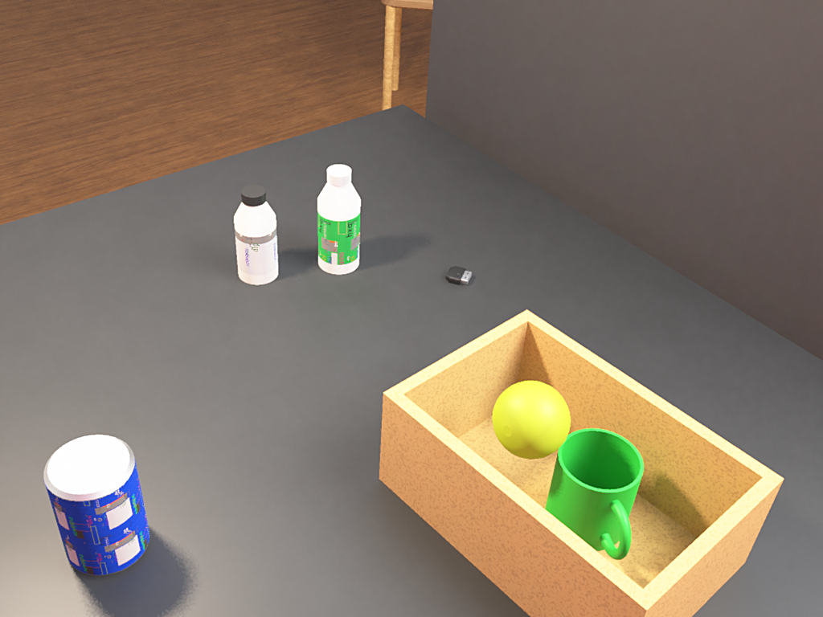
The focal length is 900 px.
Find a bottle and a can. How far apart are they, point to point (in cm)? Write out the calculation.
Bottle: pixel (338, 222), depth ≈ 113.2 cm
Can: pixel (97, 504), depth ≈ 74.5 cm
Offset across the image ≈ 31.8 cm
Depth offset = 113.2 − 74.5 = 38.7 cm
Distance = √(offset across the image² + depth offset²) = √(31.8² + 38.7²) = 50.1 cm
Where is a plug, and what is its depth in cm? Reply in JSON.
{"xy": [458, 275], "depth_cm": 117.6}
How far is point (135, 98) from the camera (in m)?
3.01
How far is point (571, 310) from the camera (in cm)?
114.8
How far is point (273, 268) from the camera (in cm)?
115.4
